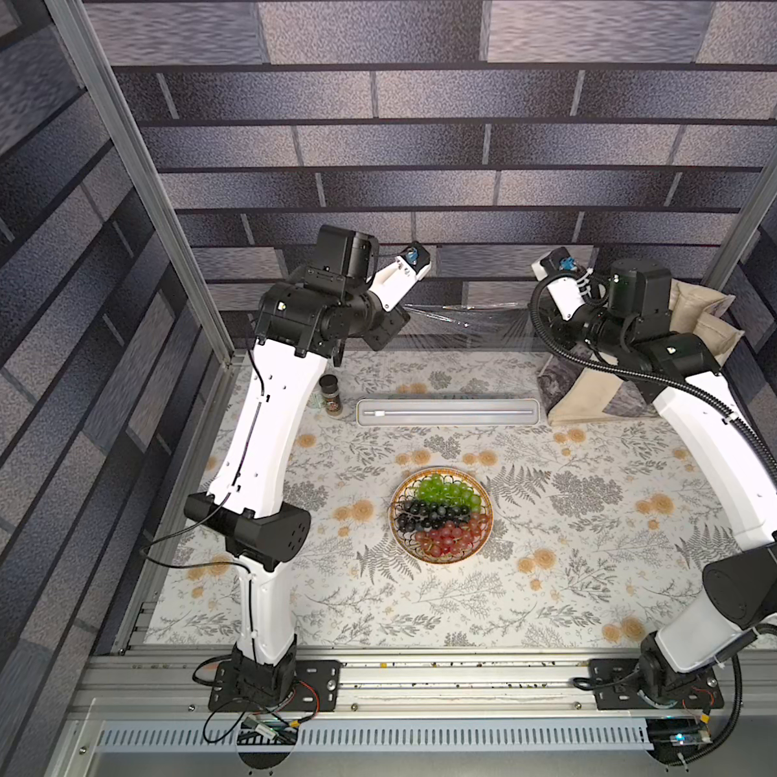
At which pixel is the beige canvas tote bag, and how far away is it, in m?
(695, 309), 0.964 m
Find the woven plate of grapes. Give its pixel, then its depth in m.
(441, 516), 0.899 m
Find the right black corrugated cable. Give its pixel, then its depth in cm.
(736, 720), 71.1 cm
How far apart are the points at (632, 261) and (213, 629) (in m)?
0.877
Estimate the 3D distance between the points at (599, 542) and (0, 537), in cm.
94.6
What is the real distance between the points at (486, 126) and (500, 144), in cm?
4.2
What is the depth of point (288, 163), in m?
0.900
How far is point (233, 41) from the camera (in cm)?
75.0
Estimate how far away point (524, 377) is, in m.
1.179
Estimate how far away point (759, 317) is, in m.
0.959
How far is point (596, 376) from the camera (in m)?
0.968
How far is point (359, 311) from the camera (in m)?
0.576
